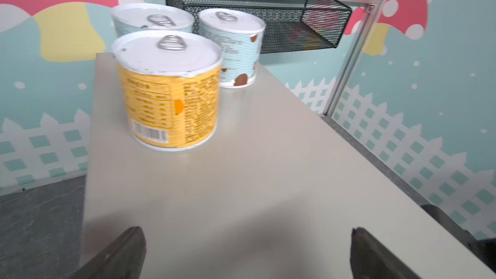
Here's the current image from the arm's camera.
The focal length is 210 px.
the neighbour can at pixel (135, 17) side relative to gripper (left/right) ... left
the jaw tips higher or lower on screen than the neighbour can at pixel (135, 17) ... lower
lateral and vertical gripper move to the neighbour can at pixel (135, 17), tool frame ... 10 cm to the left / 8 cm up
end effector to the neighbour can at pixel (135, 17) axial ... 15 cm
